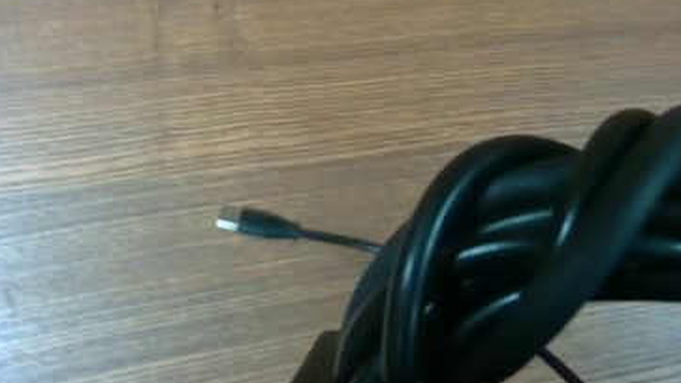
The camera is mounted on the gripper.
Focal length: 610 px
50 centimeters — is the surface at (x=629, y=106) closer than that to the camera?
Yes.
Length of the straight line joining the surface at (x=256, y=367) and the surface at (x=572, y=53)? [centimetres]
~23.3 centimeters
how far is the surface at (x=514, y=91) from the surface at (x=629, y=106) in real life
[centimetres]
Close to 6.7 centimeters.
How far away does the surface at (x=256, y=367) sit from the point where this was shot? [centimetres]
Looks like 28.2 centimeters.
